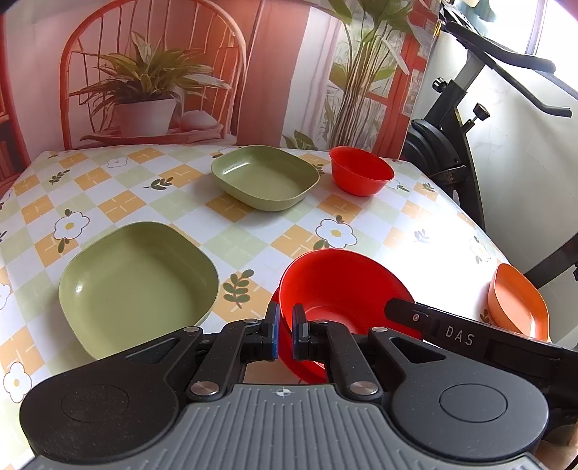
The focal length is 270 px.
farther target (the green plate at (141, 283), the red bowl at (362, 165)):
red bowl
breadth of the red bowl at (362, 165) (m):
0.092
